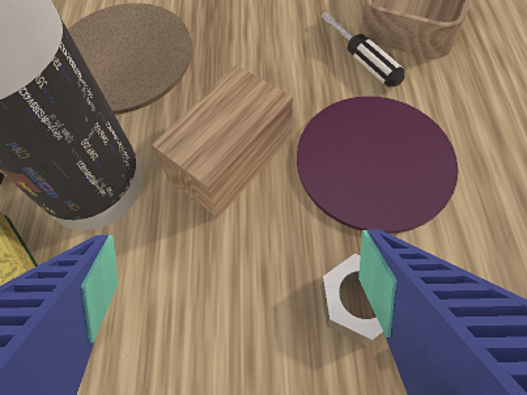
Operator: Exercise: find the lateral displacement from the fingertips to the coaster at pixel (377, 164). A rough figure will do.
Robot: For the coaster at pixel (377, 164): 77 mm to the right.
Operator: In gripper terms, how much left/right and up/down until the tool tip points at the coaster at pixel (134, 52)? A rough figure will do.
Robot: 69 mm to the left and 36 mm up in the end effector's frame.
Operator: How far is the screwdriver from where the fingertips are? A rough figure will do.
Robot: 191 mm in a straight line.
Operator: distance camera the coaster at pixel (377, 164)
A rough figure will do.
Robot: Estimated at 241 mm.
Operator: Distance the end effector must still advance to come level with the bottle? A rough figure will do.
Robot: Something like 38 mm.
Operator: What's the range from the camera to point (290, 206)? A rough figure will do.
Robot: Depth: 238 mm.
Operator: Distance, please: fingertips to the block at pixel (225, 139). A rough figure will do.
Robot: Approximately 105 mm.
Operator: Where is the nut left-right relative to the gripper fingers, and how far? A rough figure will do.
Robot: About 43 mm to the right.
